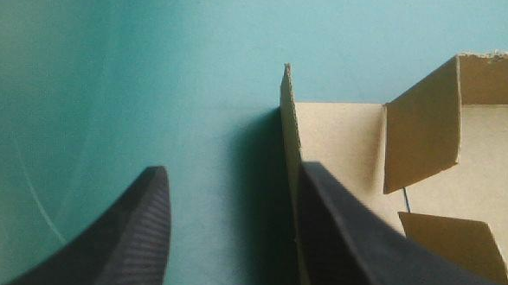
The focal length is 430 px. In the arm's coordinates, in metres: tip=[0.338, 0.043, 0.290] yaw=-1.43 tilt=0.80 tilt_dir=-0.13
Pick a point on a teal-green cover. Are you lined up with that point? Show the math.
Teal-green cover: at (129, 26)
Where the gripper would land if it went straight down: (155, 240)
Gap right in the image ≈ -0.031 m
Gap up in the image ≈ 0.179 m
Image right, in the arm's axes = (cos(yaw), sin(yaw)) = (cos(-1.43), sin(-1.43)) = (0.140, -0.990)
Image up, in the arm's axes = (-sin(yaw), cos(yaw)) = (0.990, 0.140)
Move = gap right × image right + gap up × image up = -0.031 × (0.140, -0.990) + 0.179 × (0.990, 0.140) = (0.173, 0.056) m
New position = tip + move = (0.338, 0.043) + (0.173, 0.056) = (0.511, 0.099) m
Distance to move = √(0.173² + 0.056²) = 0.182 m
Lined up (within 0.02 m)? 0.182 ≥ 0.02, so no
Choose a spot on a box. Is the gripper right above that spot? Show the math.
Box: at (346, 148)
Where the gripper would land if it went straight down: (155, 240)
Gap right in the image ≈ 0.162 m
Gap up in the image ≈ 0.074 m
Image right, in the arm's axes = (cos(yaw), sin(yaw)) = (cos(-1.43), sin(-1.43)) = (0.140, -0.990)
Image up, in the arm's axes = (-sin(yaw), cos(yaw)) = (0.990, 0.140)
Move = gap right × image right + gap up × image up = 0.162 × (0.140, -0.990) + 0.074 × (0.990, 0.140) = (0.096, -0.150) m
New position = tip + move = (0.338, 0.043) + (0.096, -0.150) = (0.434, -0.107) m
Distance to move = √(0.096² + (-0.150)²) = 0.178 m
Lined up (within 0.02 m)? 0.178 ≥ 0.02, so no
